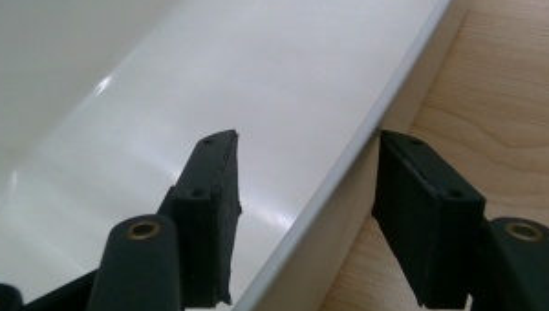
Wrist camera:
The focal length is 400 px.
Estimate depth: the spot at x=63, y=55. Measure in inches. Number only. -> 9.0
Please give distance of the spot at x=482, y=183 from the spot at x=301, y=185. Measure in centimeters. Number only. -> 7.7
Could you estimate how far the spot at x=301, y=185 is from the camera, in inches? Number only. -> 7.3
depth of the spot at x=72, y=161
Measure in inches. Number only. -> 8.5
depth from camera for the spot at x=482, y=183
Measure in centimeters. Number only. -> 16.6
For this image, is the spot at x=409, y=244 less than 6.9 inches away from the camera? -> yes
